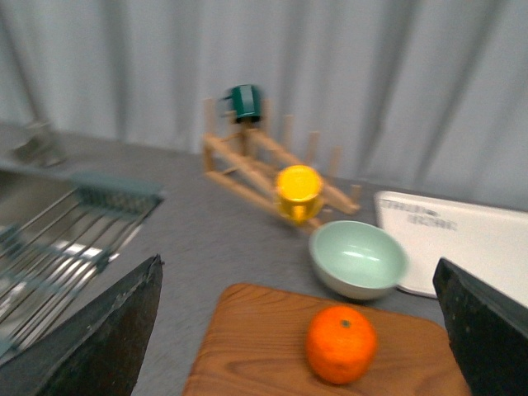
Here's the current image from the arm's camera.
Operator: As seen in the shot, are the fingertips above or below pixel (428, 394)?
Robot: above
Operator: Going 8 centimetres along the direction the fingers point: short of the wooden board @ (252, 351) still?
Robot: yes
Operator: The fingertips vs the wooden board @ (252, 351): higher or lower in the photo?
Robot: higher
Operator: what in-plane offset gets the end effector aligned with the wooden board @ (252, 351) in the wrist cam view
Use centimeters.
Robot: 2.4 left, 27.7 down
